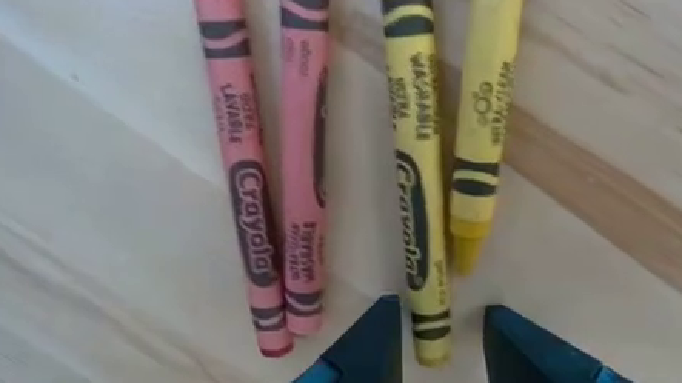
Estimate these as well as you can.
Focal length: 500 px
Q: hmm, the pink crayon near x=304, y=159... left of my hand or right?
A: Left.
Q: In the end effector frame, what up/down move lines me up with the pink crayon near x=304, y=159?
A: 3.5 centimetres up.
Q: Give me the depth of the red crayon near x=240, y=189.
A: Around 10.4 centimetres.
Q: What two moves in the plane at right angles to the fingers would put the TCP in line with the red crayon near x=240, y=189?
A: 4.5 centimetres left, then 2.8 centimetres up.
